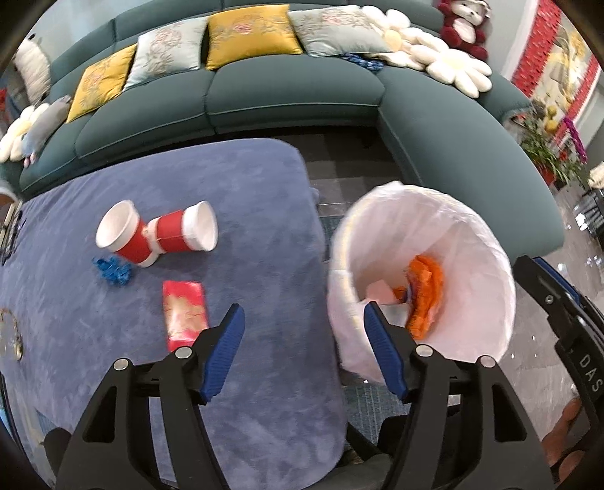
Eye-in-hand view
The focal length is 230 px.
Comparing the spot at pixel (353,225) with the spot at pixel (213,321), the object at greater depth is the spot at pixel (213,321).
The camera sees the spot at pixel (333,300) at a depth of 25 cm.
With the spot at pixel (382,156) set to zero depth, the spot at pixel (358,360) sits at -85 cm.
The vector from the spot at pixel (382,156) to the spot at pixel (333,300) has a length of 104 cm.
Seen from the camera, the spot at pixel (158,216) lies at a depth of 34 cm.
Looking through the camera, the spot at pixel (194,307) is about 26 cm away.
